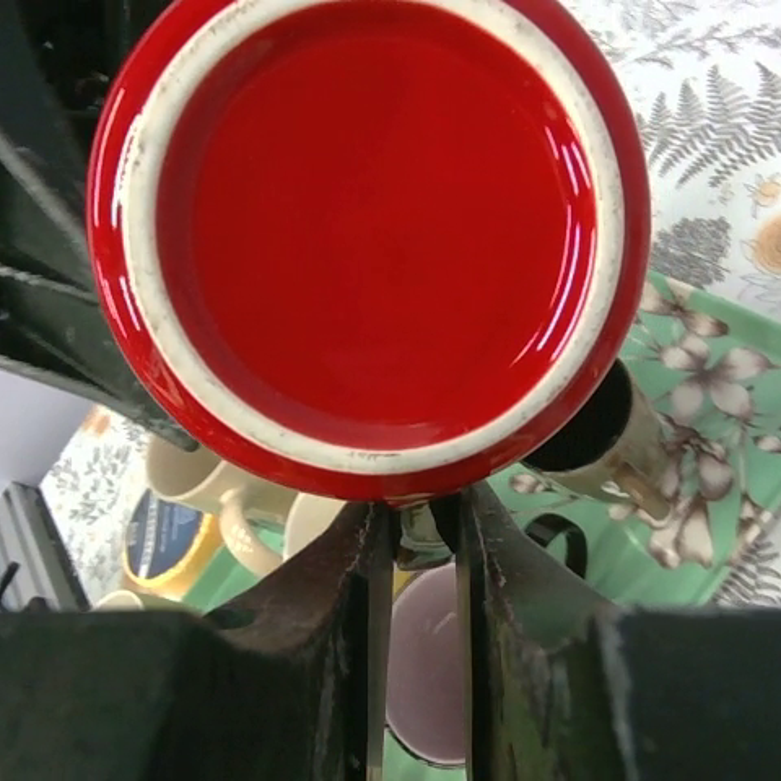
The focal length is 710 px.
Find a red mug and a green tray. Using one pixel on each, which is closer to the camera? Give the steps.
Red mug: pixel (368, 178), depth ≈ 9.9 cm
Green tray: pixel (746, 402), depth ≈ 37.0 cm
Depths: 9.9 < 37.0
Closer: red mug
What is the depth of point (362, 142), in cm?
9.8
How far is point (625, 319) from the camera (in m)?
0.101
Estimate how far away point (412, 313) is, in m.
0.103
